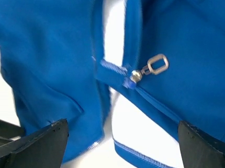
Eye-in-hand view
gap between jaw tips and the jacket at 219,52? 15.4 cm
